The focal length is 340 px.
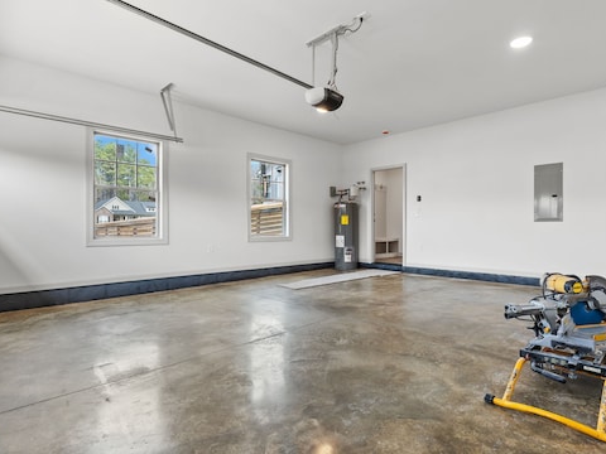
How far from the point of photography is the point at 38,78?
4.59 meters

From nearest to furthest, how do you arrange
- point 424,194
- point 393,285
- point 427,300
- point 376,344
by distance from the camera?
point 376,344
point 427,300
point 393,285
point 424,194

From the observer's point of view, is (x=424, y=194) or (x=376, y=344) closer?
(x=376, y=344)

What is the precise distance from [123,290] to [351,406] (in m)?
4.46

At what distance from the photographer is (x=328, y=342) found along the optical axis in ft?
9.59

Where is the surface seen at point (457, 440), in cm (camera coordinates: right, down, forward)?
(73, 101, 152)

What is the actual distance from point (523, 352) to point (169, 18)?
13.3 ft

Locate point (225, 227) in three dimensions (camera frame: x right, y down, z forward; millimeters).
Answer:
(-1389, 12, 6330)

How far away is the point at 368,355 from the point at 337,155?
6.38 metres

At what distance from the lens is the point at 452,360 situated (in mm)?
2441

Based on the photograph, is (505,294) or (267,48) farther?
(505,294)

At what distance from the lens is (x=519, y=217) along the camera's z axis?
545 centimetres

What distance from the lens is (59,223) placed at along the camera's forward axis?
474cm

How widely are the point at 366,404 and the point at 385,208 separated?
8053 millimetres

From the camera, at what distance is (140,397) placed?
209cm

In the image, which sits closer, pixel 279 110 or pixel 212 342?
pixel 212 342

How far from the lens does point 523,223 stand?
540 centimetres

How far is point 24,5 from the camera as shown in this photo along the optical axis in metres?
3.37

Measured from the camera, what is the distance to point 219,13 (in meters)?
3.26

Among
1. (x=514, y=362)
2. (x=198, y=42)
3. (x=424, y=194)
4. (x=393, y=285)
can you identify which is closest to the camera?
(x=514, y=362)

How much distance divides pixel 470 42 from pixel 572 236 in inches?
137

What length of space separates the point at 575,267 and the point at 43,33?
752 cm

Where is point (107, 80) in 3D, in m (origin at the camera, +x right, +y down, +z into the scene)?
(-2.69, -2.06, 4.97)
